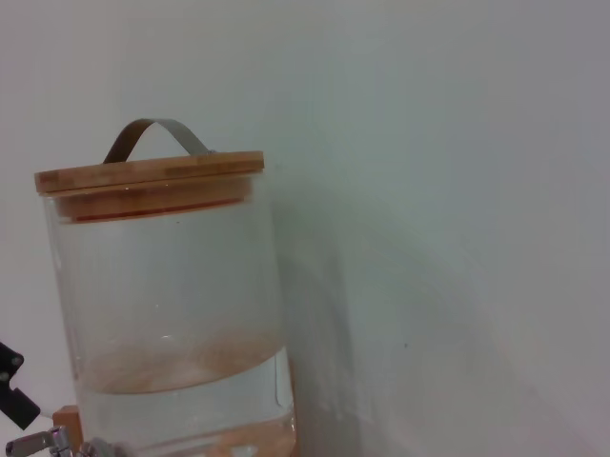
**Question:** depth of the wooden lid at (x=148, y=175)
a: 209 millimetres
b: 339 millimetres
c: 128 millimetres
d: 551 millimetres
**Answer:** b

**Question:** Estimate the distance between the camera and pixel (x=363, y=285).
a: 170 millimetres
b: 464 millimetres
c: 766 millimetres
d: 281 millimetres
**Answer:** b

**Question:** Pixel (x=392, y=400) is it farther from camera than pixel (x=97, y=214)?
a: No
b: Yes
**Answer:** b

**Question:** What distance is pixel (x=463, y=123) from the camera at?
a: 615 millimetres
b: 249 millimetres
c: 391 millimetres
**Answer:** c

**Question:** Give the depth of pixel (x=130, y=210) relative to the camera.
a: 351 millimetres
b: 198 millimetres
**Answer:** a

**Question:** What is the depth value of pixel (x=299, y=193)?
a: 485 millimetres
b: 276 millimetres
c: 157 millimetres
d: 852 millimetres
**Answer:** a

